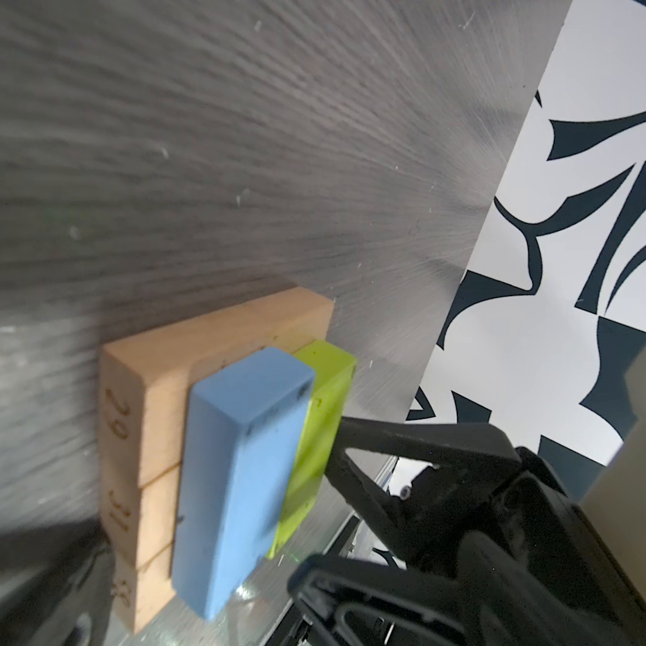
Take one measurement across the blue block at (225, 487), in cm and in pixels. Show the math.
Real span ≈ 6.6 cm
Edge pixels: (194, 610), (262, 349)
Apparent span = √((262 − 194)² + (610 − 349)²) = 270 px
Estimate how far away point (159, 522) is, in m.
0.091
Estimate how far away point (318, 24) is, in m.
0.093
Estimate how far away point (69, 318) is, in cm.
6.8
